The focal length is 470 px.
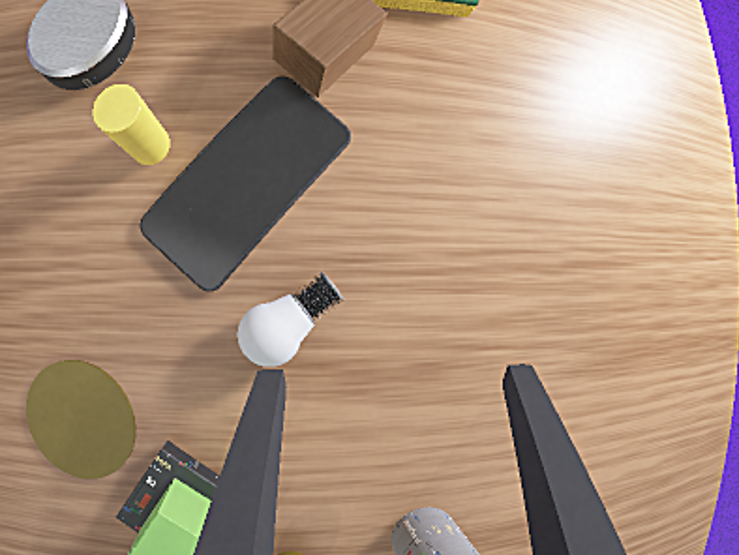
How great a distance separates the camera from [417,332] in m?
0.343

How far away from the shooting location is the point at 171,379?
0.309 meters

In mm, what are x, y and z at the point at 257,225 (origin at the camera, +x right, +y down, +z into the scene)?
(-76, -35, 314)

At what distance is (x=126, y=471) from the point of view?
0.987 ft

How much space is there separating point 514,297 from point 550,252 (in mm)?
50

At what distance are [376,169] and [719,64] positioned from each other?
5.928 feet

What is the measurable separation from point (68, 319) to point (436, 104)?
0.323 metres

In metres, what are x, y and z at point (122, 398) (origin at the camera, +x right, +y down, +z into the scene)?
(-0.176, 0.088, 0.298)

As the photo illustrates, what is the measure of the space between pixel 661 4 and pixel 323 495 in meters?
0.605

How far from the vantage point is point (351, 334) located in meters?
0.334

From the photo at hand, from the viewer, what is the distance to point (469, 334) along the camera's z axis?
0.351 meters

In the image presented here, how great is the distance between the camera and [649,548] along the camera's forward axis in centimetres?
39.3

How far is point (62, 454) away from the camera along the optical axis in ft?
0.942

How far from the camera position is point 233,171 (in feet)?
1.018
